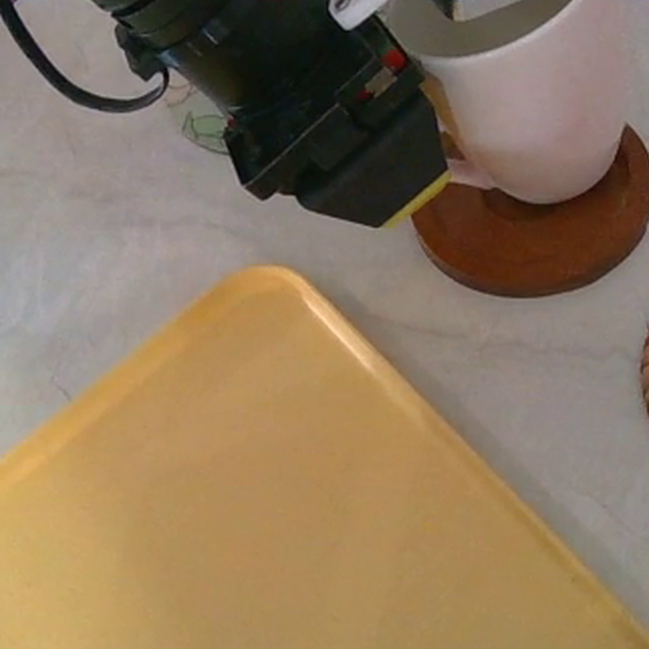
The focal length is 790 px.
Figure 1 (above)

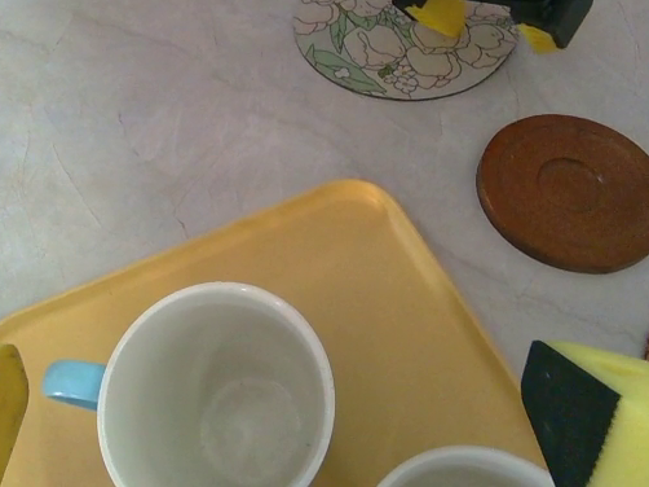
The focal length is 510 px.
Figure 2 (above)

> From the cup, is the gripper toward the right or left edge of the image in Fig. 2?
right
